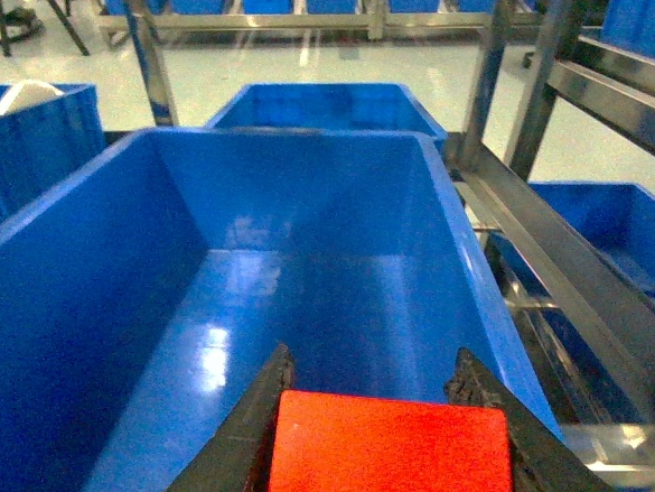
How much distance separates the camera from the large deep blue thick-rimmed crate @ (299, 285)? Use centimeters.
About 55.8 centimeters
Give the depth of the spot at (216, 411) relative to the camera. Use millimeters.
About 401 millimeters
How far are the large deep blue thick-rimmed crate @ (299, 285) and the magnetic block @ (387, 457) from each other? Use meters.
About 0.497 meters
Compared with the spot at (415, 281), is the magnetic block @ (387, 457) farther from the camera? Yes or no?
No
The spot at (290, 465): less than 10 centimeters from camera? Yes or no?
Yes
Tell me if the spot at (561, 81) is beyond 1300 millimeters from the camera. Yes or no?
No
